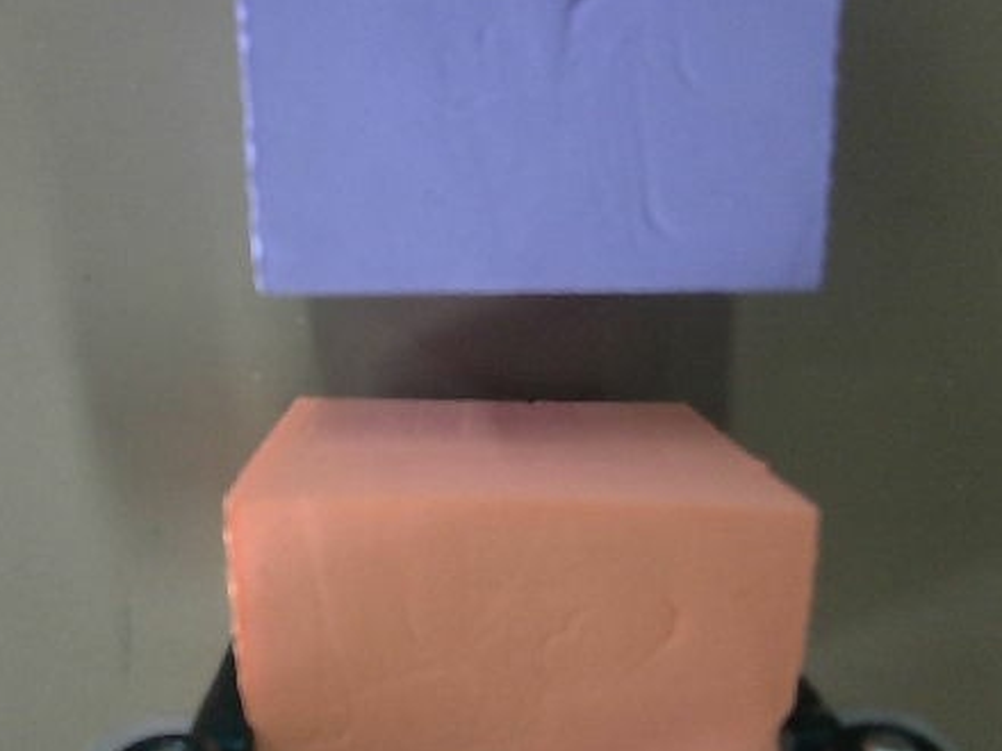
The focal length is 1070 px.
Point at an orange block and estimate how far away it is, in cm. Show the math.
Pixel: (520, 620)
Edges: (240, 670), (798, 670)
Apparent size = 798 - 240 = 558 px
Actual size ≈ 6.0 cm
Distance = focal length * actual size / apparent size = 1070 * 6.0 / 558 = 11.5 cm
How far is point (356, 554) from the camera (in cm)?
11.1
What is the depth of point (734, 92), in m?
0.109
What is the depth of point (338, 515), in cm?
11.0
